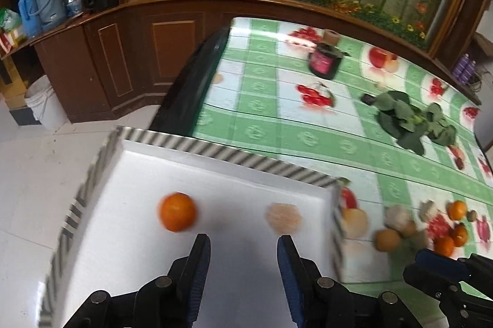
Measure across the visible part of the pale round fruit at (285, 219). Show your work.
Physical span ≈ 3.3 cm
Endpoints: (265, 218), (302, 220)
Apparent span = sqrt((302 - 265)^2 + (220 - 218)^2) = 37 px
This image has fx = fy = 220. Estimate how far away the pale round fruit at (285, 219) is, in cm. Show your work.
Distance = focal length * physical span / apparent span = 220 * 3.3 / 37 = 19.6 cm
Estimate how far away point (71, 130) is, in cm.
117.3
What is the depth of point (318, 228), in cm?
20.8
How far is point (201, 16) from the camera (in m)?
0.835
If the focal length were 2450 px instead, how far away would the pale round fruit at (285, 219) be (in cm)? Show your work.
Distance = focal length * physical span / apparent span = 2450 * 3.3 / 37 = 218.5 cm
